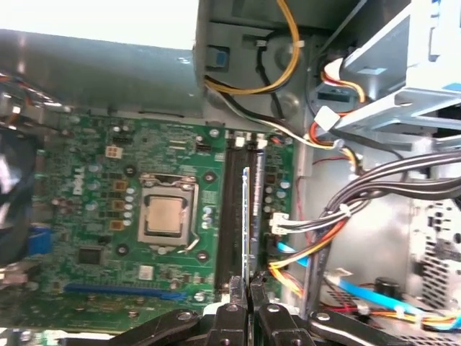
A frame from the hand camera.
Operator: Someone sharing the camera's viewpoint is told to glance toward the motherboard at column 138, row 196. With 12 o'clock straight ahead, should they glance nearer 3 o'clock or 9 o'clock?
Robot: 9 o'clock
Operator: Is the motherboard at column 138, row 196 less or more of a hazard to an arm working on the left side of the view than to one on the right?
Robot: more
